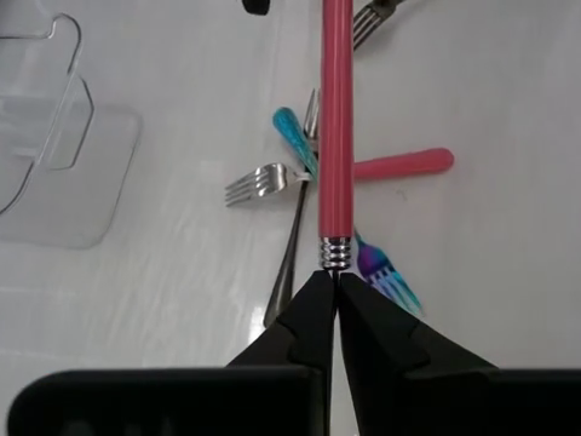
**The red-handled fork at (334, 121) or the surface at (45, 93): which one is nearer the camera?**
The red-handled fork at (334, 121), it seems.

